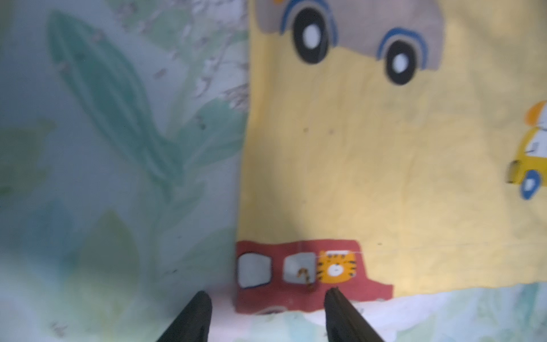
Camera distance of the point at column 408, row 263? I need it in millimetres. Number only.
110
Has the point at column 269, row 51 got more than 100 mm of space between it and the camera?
No.
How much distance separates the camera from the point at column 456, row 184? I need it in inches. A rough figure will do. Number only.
4
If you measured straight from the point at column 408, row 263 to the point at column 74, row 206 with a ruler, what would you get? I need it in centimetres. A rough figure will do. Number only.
17
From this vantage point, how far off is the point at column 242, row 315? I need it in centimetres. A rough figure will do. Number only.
10
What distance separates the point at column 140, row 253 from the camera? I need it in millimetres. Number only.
84
